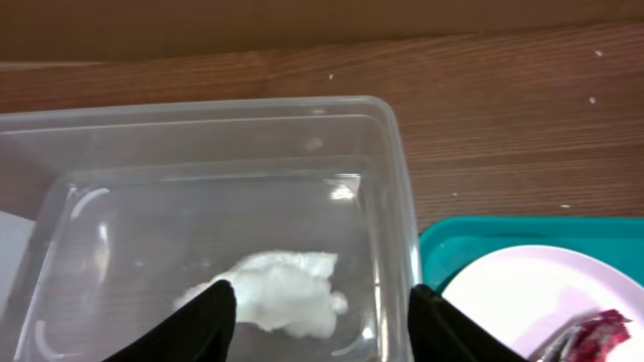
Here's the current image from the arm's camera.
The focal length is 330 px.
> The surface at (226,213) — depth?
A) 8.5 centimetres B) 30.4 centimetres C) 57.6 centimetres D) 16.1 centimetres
B)
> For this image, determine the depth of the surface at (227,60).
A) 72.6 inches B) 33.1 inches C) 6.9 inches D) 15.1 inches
D)
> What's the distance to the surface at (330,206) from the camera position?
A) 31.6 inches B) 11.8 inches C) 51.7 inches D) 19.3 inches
B)
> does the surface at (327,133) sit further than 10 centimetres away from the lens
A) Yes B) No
A)
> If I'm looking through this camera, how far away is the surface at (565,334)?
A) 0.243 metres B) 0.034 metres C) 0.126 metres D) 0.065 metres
A)
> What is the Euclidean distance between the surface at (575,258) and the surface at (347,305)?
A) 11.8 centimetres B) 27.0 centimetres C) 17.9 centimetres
C)
